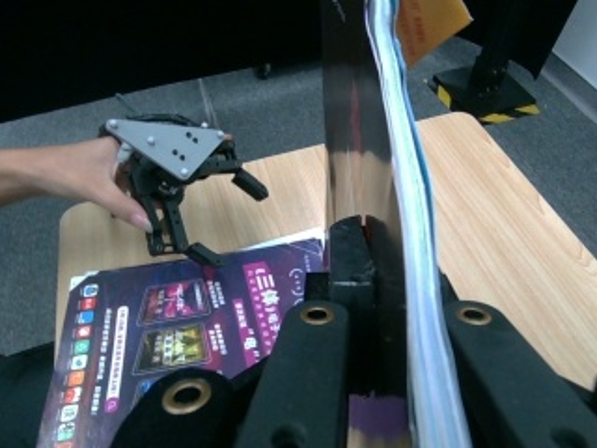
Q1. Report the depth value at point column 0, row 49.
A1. 121.4 cm

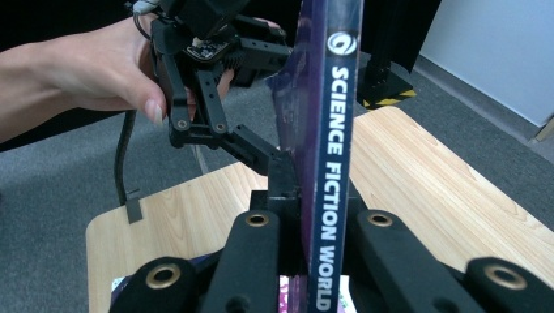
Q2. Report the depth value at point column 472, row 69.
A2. 142.6 cm

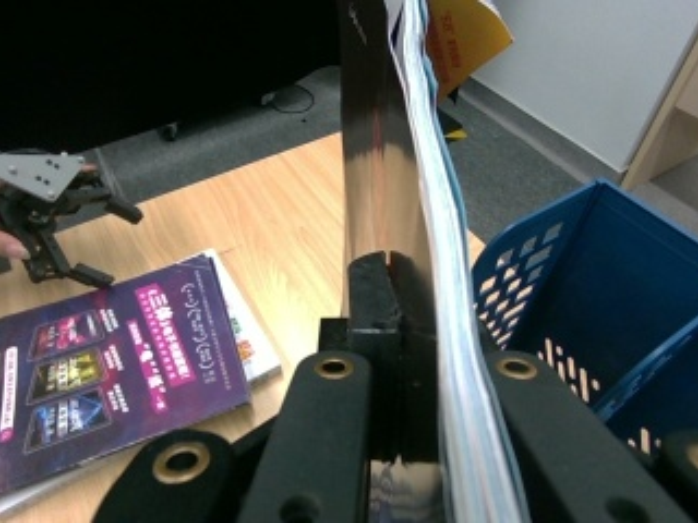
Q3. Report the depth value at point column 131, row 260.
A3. 58.5 cm

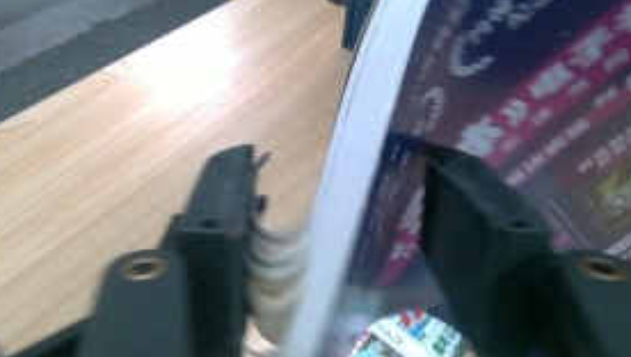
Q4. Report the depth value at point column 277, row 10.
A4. 50.4 cm

